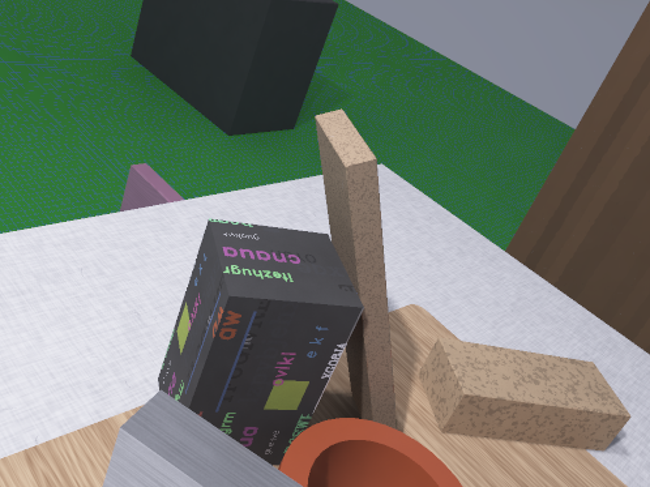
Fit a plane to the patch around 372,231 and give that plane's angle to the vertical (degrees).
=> 0
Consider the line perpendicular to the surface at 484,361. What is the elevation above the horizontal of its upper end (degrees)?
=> 90
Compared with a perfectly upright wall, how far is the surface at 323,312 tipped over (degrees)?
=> 0
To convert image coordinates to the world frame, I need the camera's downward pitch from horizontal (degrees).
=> 30
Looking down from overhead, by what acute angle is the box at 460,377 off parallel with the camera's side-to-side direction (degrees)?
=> 11
